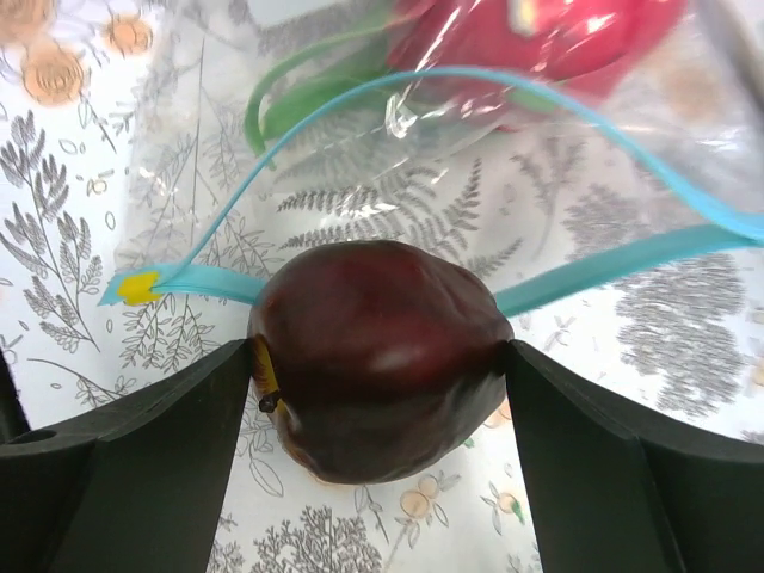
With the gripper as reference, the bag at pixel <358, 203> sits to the left.
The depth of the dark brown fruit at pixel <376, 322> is twelve centimetres.
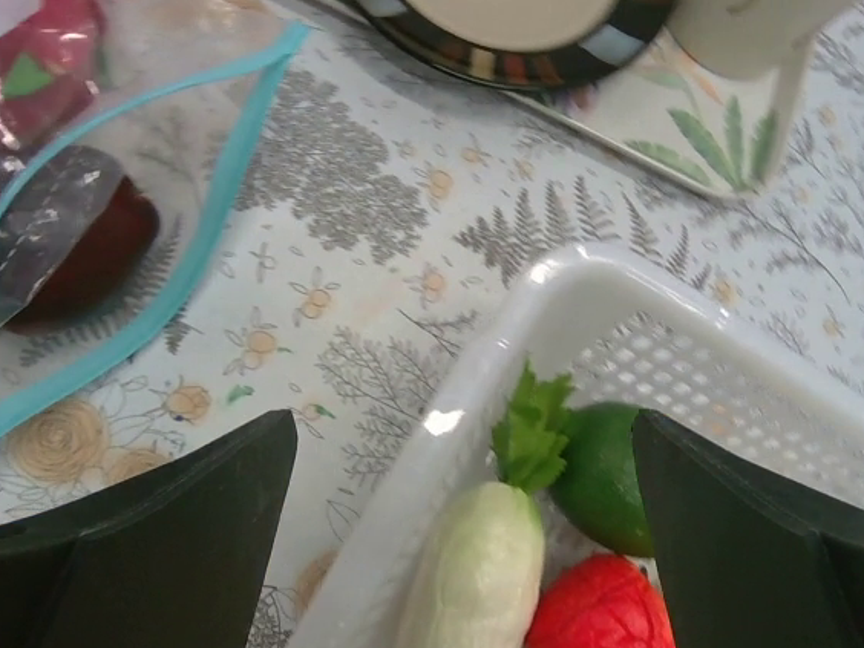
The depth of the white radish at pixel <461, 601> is twenty-four centimetres.
